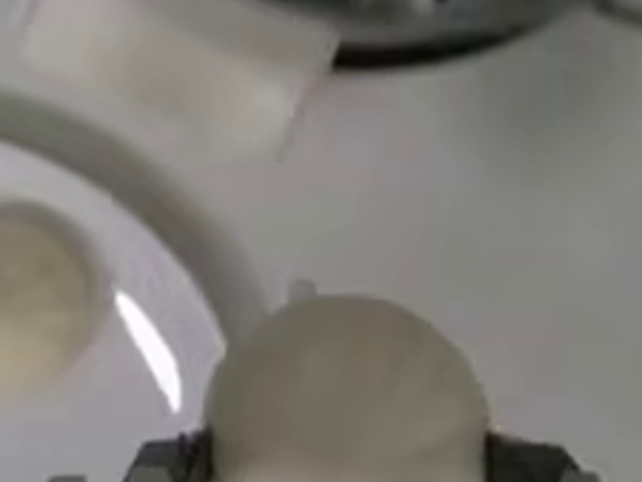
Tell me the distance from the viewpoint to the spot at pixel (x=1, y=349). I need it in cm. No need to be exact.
It's 43 centimetres away.
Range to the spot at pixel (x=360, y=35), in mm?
I'd estimate 273 millimetres.
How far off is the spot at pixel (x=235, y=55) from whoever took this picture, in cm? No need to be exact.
26 centimetres from the camera.
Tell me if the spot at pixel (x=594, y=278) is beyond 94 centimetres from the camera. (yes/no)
no
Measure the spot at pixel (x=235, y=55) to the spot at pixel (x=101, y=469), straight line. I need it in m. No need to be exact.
Just about 0.25 metres.
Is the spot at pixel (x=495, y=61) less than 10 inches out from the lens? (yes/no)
no
